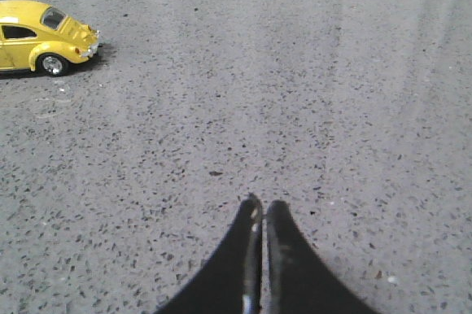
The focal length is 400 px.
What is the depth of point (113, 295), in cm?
14.2
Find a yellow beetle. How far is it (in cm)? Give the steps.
Pixel: (42, 38)
Endpoints: (45, 71), (51, 6)
Size in the image = sqrt((51 - 45)^2 + (71 - 6)^2) = 65 px
Actual size: about 4.4 cm
Distance from the camera = focal length * actual size / size in the image = 400 * 4.4 / 65 = 27.1 cm
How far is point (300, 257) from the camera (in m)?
0.082
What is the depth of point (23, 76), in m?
0.266
